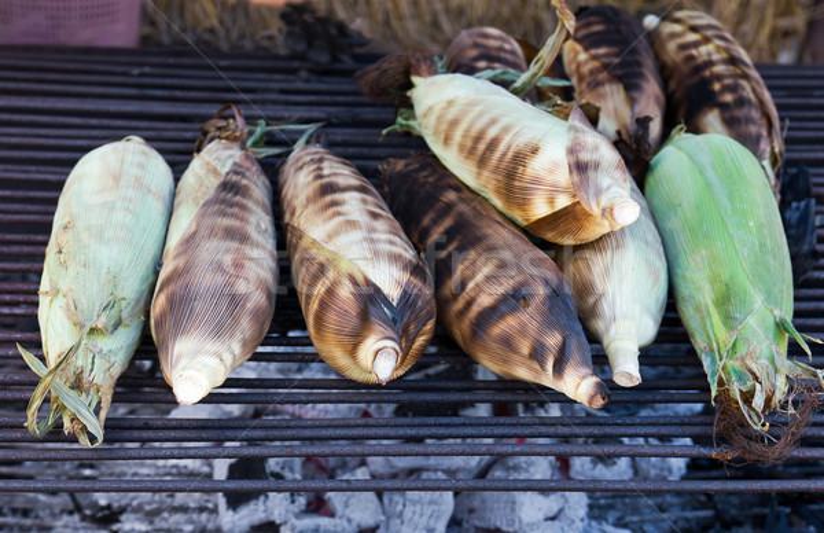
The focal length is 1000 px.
The striped burnt husk @ 492,282 is how far from the green corn husk @ 98,283? (Unit: centimetres) Digits only. -> 24.6
How far does the camera sit from the striped burnt husk @ 492,282? (Unit: centimetres) Digits only. -> 61.6
Estimate the green corn husk @ 98,283's real width, not how big it looks in the image. (Unit: centimetres) Digits only. -> 7.0
In the real world, how wide is the striped burnt husk @ 492,282? (Unit: centimetres) Digits only. -> 7.4
